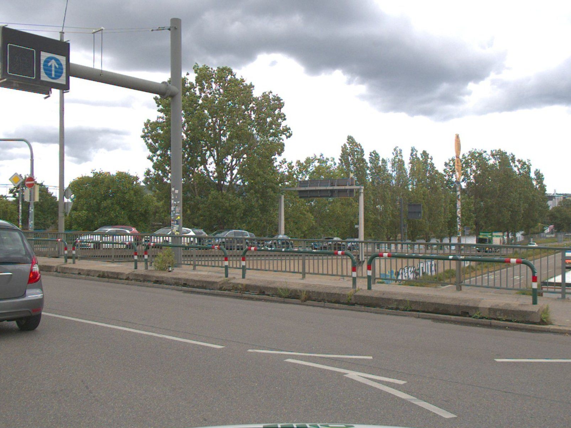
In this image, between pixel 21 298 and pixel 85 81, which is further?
pixel 85 81

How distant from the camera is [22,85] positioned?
1442 centimetres

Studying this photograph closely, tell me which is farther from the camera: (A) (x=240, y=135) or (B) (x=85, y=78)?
(A) (x=240, y=135)

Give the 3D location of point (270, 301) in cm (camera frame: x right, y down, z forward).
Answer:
(-32, 173, 1201)

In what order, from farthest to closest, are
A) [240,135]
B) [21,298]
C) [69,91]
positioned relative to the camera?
[240,135]
[69,91]
[21,298]

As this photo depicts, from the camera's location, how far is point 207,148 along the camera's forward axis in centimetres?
6705

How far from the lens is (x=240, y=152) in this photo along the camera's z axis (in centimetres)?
6221

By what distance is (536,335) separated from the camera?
836cm

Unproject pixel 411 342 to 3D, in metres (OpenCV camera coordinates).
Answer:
(1.70, 1.66, 7.79)

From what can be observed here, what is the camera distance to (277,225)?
74.5 meters

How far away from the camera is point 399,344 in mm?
7624

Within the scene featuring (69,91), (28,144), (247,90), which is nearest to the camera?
(69,91)

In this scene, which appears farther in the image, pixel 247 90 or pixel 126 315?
pixel 247 90

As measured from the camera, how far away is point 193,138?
59.5 metres

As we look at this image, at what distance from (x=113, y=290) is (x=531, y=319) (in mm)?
9413

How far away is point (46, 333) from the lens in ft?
25.6

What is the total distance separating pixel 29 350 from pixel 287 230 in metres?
66.6

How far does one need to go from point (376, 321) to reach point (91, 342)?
14.8ft

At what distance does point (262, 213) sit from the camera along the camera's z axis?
6589cm

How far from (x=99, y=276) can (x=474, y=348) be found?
11.4m

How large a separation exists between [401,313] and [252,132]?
185 feet

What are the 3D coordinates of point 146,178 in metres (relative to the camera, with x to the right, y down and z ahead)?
(-15.92, -3.92, 65.58)

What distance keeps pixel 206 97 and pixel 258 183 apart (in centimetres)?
1447
